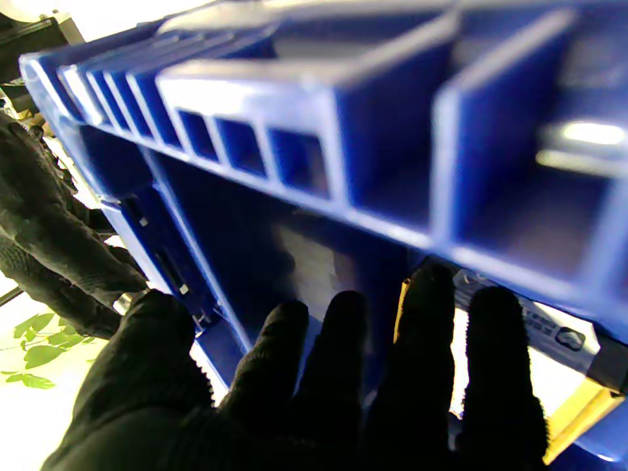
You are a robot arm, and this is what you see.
How far off is the spot at (563, 365) from whoever took this picture? Give it in millimeters. -> 168
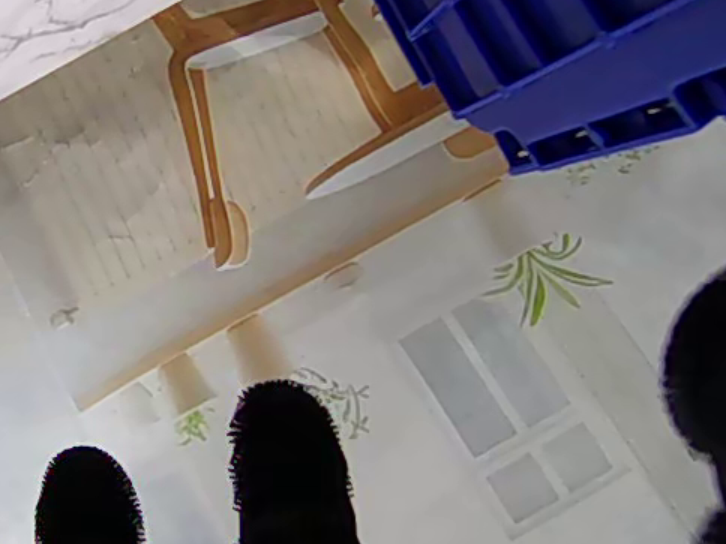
How far off is the spot at (492, 499) from whoever took this picture? Give it in millimeters. -> 624
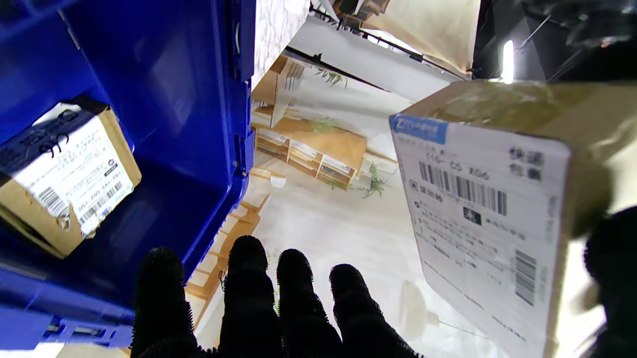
How far off is the spot at (26, 187) from whoever took this picture? Give it in millimeters. -> 196
